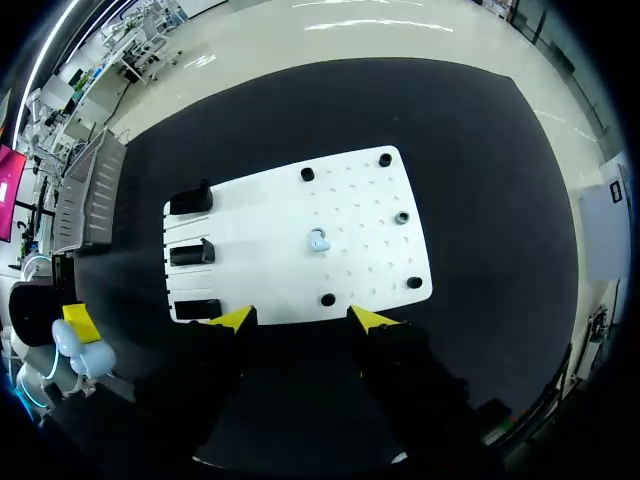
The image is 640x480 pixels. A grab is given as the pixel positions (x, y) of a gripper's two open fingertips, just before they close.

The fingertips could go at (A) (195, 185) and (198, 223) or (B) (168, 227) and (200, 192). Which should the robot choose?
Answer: A

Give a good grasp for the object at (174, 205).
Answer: [[196, 223], [198, 185]]

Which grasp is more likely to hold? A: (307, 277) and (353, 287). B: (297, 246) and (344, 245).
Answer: B

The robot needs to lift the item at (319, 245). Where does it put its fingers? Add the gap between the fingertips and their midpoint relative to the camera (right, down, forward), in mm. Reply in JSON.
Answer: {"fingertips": [[302, 240], [339, 238]], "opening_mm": 35, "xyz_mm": [11, 6, 194]}

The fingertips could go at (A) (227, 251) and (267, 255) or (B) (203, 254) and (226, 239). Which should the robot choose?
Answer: B

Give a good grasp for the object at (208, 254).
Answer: [[198, 251], [231, 255]]

